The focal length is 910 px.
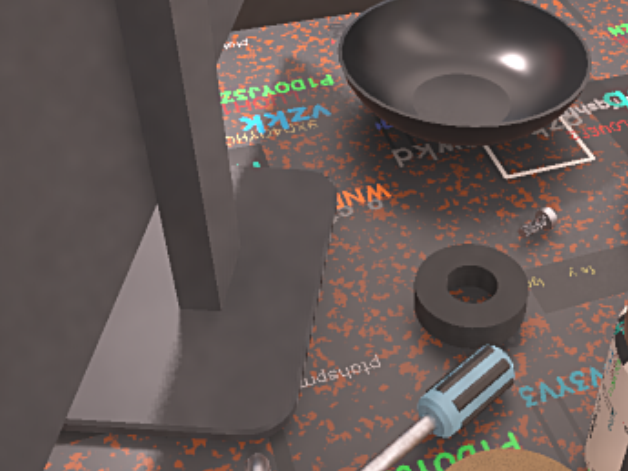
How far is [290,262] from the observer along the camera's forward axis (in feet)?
1.92

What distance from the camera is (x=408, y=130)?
64.2 cm

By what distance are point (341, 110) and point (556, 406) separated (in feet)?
1.02

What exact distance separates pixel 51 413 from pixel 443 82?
1.457 ft

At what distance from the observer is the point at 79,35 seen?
39.1 cm

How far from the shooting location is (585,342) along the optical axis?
0.54 metres

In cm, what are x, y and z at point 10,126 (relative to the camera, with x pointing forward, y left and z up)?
(34.0, 10.6, 3.9)

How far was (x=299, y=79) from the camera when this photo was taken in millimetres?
753

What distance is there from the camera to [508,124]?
24.14 inches

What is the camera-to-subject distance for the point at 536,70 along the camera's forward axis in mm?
724

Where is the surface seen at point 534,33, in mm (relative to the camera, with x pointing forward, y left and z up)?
(733, -182, 168)

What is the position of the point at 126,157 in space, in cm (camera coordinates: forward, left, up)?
(45.8, 8.9, 3.9)

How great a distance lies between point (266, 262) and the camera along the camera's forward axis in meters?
0.59

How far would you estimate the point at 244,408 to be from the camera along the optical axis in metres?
0.51
